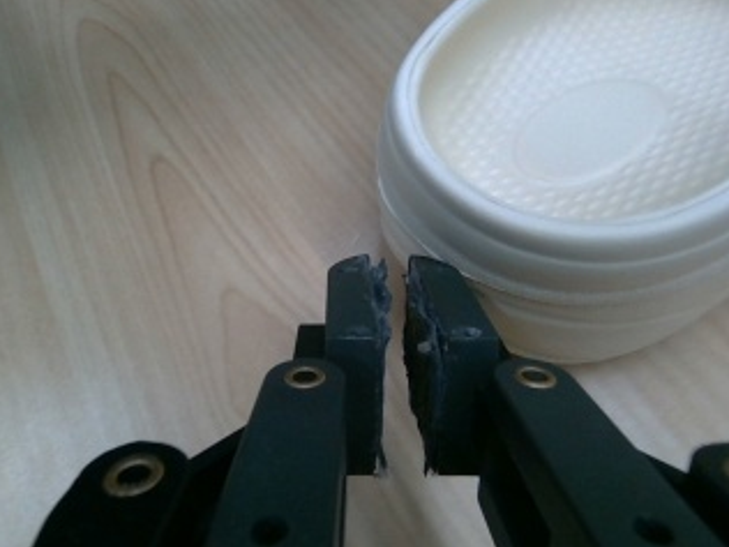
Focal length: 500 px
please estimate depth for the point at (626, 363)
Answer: 12.7 cm
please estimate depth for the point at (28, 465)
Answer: 12.4 cm
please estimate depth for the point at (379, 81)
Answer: 17.7 cm
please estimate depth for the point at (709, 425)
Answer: 11.9 cm
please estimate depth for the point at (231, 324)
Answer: 13.8 cm
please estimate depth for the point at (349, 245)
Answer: 14.7 cm
